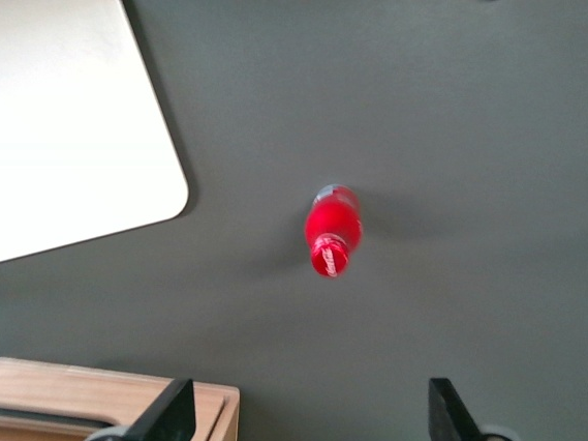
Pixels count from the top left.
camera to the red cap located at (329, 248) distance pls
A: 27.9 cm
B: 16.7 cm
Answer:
A
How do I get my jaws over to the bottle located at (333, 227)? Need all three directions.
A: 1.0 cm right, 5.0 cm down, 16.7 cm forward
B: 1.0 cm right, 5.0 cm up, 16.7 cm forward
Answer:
B
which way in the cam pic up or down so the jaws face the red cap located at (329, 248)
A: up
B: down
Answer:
A
